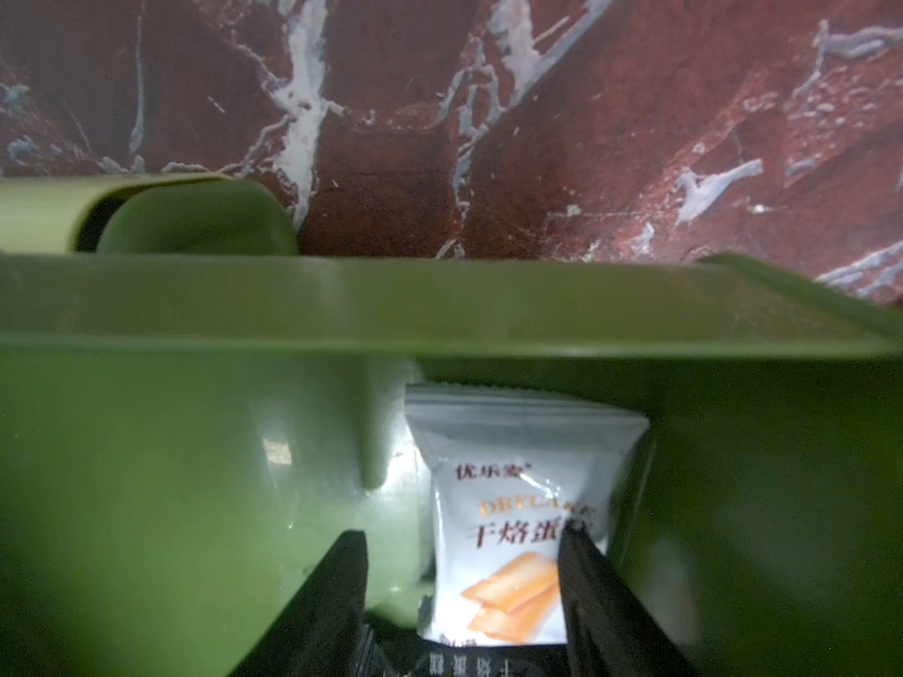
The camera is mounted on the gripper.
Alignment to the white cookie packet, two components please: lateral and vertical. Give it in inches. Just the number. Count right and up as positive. +0.5, +1.0
